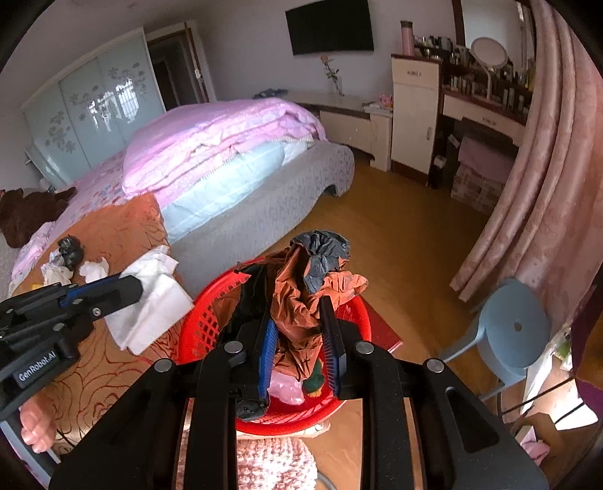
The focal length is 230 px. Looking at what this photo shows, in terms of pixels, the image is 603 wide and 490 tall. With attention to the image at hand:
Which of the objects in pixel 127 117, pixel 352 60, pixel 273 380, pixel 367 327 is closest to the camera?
pixel 367 327

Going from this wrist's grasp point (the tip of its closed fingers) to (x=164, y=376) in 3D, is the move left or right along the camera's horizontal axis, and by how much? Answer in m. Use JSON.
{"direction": "left", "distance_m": 0.045}

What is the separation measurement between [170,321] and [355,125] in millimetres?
1561

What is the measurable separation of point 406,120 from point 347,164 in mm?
465

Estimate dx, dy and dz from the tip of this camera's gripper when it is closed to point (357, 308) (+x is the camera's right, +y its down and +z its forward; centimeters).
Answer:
(5.6, 2.3, 9.2)

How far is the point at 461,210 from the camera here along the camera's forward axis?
1.052 m

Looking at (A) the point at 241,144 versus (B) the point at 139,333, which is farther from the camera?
(A) the point at 241,144

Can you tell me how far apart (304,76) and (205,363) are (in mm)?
2461

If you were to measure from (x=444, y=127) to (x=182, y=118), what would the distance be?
59.95 inches

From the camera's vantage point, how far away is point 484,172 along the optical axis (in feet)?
2.988

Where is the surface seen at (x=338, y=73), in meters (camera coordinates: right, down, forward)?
(0.303, -1.371, 1.423)

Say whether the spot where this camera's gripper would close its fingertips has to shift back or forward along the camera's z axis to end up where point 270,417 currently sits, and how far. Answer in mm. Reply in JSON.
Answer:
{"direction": "forward", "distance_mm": 78}

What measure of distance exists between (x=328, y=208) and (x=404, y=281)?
55.2 centimetres

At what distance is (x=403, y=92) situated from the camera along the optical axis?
95.5cm

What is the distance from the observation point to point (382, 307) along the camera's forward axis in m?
0.781

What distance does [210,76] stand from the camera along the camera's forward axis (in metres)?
3.107

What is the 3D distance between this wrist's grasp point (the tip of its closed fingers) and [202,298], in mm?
175

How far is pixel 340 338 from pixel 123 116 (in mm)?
3950

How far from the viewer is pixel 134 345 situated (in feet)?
0.367

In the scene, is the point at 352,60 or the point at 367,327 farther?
the point at 352,60

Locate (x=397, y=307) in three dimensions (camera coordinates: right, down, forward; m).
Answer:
(0.353, 0.213, 0.771)

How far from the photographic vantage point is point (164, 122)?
1.182m

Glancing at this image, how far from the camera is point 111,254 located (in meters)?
0.268

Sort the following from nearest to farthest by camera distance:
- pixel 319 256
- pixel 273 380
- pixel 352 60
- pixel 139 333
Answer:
1. pixel 319 256
2. pixel 139 333
3. pixel 273 380
4. pixel 352 60

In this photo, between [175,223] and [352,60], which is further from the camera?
[352,60]

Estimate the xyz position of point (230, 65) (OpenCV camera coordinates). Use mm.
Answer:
(-1012, -2689, 2515)

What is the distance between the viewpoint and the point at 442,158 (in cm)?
110.4
